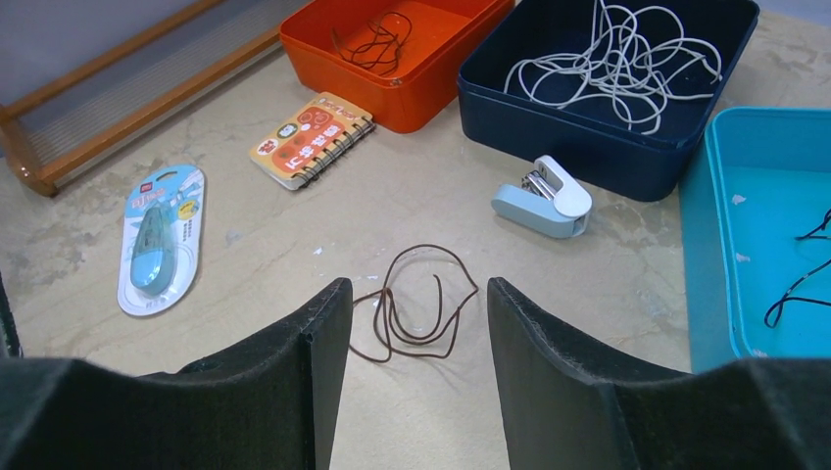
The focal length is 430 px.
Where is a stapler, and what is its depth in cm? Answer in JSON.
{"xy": [549, 206], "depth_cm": 30.0}
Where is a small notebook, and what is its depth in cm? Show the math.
Location: (295, 152)
Endpoints: (270, 175), (353, 104)
Span in the image = √((353 − 270)² + (175 − 104)²) = 109 px
Actual span ≈ 10.8 cm
Distance from the camera = focal length × actual span ÷ span in the image = 430 × 10.8 ÷ 109 = 42.6 cm
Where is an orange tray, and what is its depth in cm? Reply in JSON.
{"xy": [405, 95], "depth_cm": 36.5}
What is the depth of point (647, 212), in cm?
31.2
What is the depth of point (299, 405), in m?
0.085
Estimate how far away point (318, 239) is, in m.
0.350
